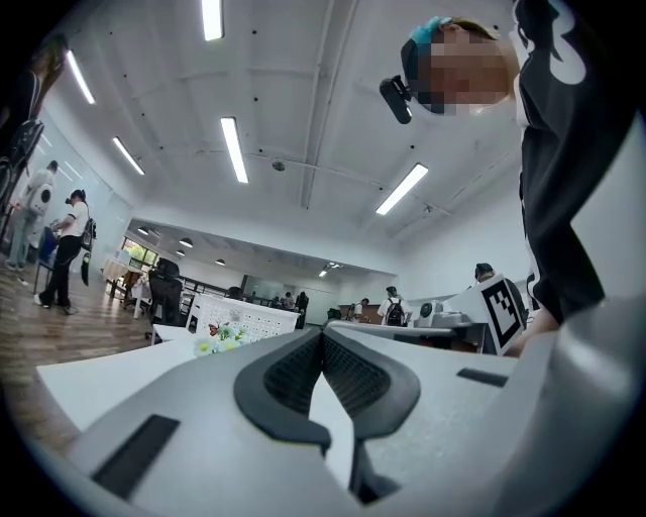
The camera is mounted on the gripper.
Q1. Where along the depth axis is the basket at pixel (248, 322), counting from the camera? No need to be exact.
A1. about 43 cm

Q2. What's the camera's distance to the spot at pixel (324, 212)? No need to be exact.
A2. about 388 cm

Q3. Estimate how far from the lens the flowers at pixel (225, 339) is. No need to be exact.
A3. about 41 cm

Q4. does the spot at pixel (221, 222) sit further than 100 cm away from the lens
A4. yes

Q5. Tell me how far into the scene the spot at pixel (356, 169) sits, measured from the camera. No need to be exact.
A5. about 257 cm

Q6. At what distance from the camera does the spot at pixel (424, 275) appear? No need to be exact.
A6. about 297 cm

